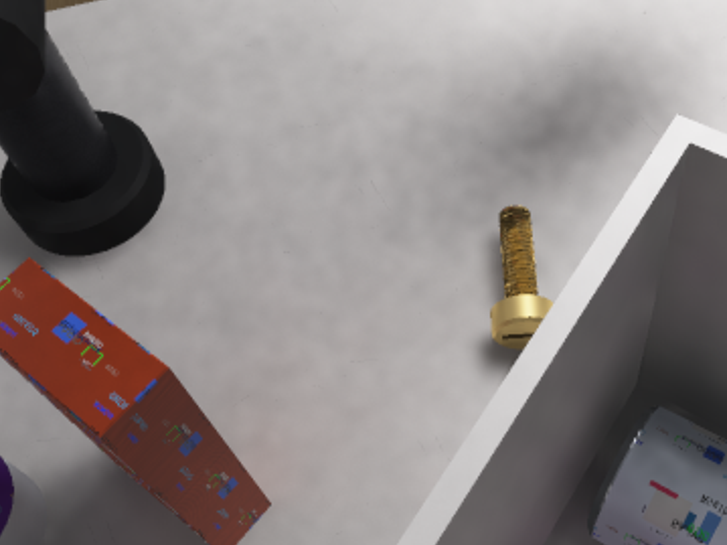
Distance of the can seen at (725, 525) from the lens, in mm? 417 mm
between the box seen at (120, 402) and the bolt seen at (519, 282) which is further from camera the bolt
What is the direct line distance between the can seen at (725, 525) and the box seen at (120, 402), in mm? 266 mm
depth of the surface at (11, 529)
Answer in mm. 516 mm
